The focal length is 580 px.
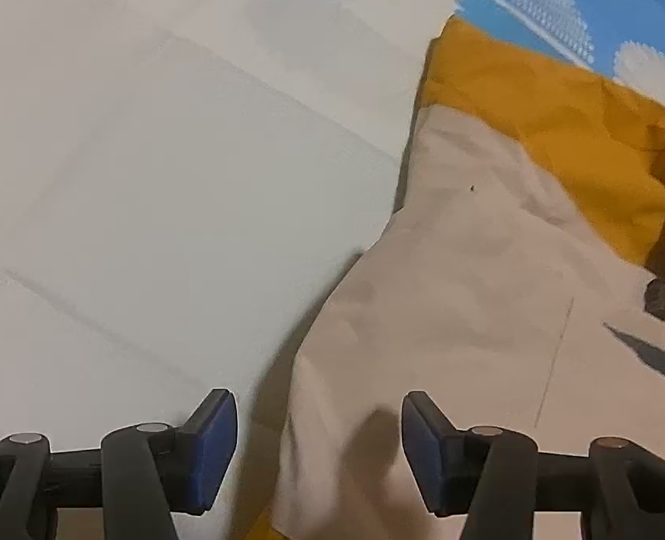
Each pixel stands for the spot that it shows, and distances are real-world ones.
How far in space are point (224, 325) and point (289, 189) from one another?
7.1cm

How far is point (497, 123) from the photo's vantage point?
29.1 centimetres

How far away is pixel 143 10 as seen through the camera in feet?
0.86

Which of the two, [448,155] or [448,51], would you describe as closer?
[448,155]

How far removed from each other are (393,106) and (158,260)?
15.7cm

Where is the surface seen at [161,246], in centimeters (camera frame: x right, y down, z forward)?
(-6.8, -0.9, 22.2)

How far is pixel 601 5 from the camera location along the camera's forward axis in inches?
19.34

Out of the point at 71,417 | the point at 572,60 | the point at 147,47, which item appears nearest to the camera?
the point at 71,417

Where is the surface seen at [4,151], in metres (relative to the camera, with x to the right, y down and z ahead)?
(-0.137, -0.049, 0.209)

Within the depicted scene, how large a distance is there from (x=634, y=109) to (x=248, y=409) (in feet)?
0.97

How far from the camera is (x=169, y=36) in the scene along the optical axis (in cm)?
26.3

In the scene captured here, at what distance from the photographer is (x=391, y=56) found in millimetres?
320

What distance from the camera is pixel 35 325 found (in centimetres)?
19.1

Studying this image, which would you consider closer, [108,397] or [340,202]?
[108,397]

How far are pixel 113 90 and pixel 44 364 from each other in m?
0.13

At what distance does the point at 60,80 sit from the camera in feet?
0.76

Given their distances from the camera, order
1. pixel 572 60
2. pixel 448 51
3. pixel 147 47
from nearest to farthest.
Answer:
pixel 147 47
pixel 448 51
pixel 572 60

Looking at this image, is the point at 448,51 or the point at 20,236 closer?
the point at 20,236

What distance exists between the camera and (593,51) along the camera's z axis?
1.434 feet

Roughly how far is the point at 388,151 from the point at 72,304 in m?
0.17

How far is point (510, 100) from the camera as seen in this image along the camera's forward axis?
0.30m

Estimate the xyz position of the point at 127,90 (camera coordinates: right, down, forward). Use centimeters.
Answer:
(-9.3, -8.2, 24.2)

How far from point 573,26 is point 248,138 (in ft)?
1.12
